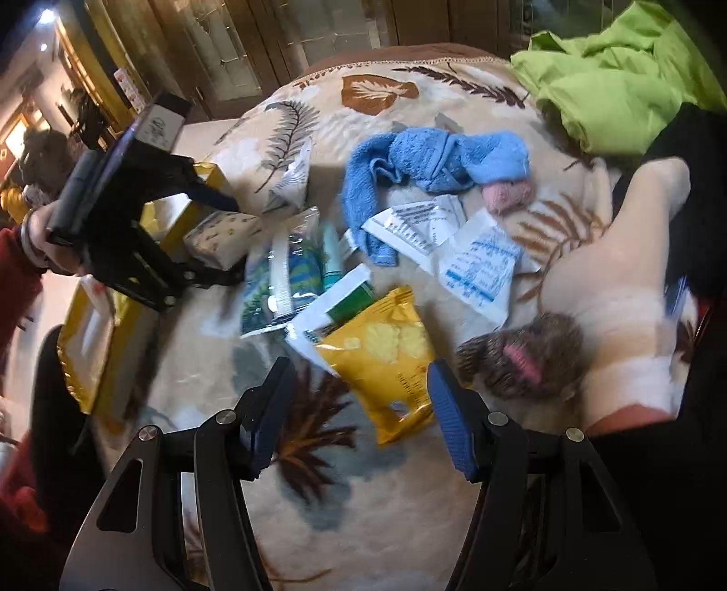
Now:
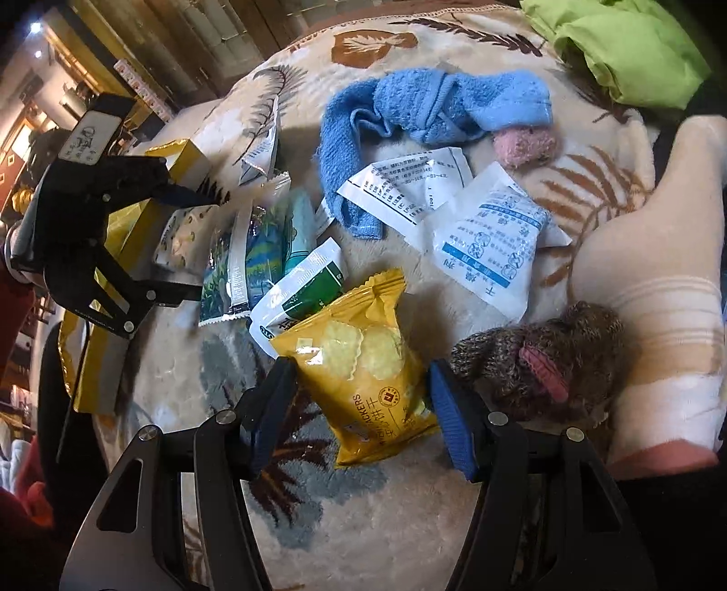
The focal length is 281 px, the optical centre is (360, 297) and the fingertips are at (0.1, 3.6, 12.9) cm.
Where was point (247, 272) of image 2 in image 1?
[291, 288]
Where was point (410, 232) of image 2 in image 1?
[423, 261]
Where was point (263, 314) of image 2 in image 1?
[306, 321]
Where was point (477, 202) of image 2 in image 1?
[470, 240]
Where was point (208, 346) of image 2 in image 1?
[241, 352]
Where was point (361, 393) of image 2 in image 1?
[403, 371]
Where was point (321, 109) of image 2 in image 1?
[339, 152]
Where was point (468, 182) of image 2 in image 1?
[462, 224]
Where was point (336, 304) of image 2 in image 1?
[368, 311]
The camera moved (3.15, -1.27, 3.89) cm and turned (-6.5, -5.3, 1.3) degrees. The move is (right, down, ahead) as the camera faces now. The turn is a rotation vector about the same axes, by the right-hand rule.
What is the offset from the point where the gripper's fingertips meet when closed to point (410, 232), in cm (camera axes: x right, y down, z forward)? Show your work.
Match in image 1: (423, 261)
Lens distortion: small
With the camera's turn undone = (423, 261) rotated by (6.5, 5.3, -1.3) degrees = (451, 225)
Shift in x = 451 - 410 = 41 px
Pixels from centre = 451 - 360 = 91 px
Depth = (focal length × move right - pixels from centre × move ahead) / shift = (281 × 3.15 - 91 × 3.89) / 41 = (885.15 - 353.99) / 41 = 531.16 / 41 = 13.0 cm
Right of the camera = (x - centre x) × depth / focal length = (410 - 360) × 13.0 / 281 = 2.3 cm
Down from the camera = (y - centre y) × depth / focal length = (232 - 297) × 13.0 / 281 = -3.0 cm
From the fingertips = (right, down, depth) - fingertips = (2.3, -3.0, 13.0) - (0.1, 3.6, 12.9) = (2.2, -6.6, 0.1) cm
Would closing now pinch that exact spot? no
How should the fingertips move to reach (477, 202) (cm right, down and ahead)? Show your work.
Match in image 1: (470, 240)
Lens distortion: noticeable, but triangulation still works here
With the camera's turn undone = (470, 240) rotated by (6.5, 5.3, -1.3) degrees = (503, 200)
Shift in x = 503 - 477 = 26 px
Pixels from centre = 503 - 360 = 143 px
Depth = (focal length × move right - pixels from centre × move ahead) / shift = (281 × 3.15 - 143 × 3.89) / 26 = (885.15 - 556.27) / 26 = 328.88 / 26 = 12.6 cm
Right of the camera ≈ 5.9 cm
Down from the camera ≈ -4.8 cm
From the fingertips = (right, down, depth) - fingertips = (5.9, -4.8, 12.6) - (0.1, 3.6, 12.9) = (5.8, -8.4, -0.3) cm
Would closing now pinch that exact spot? no
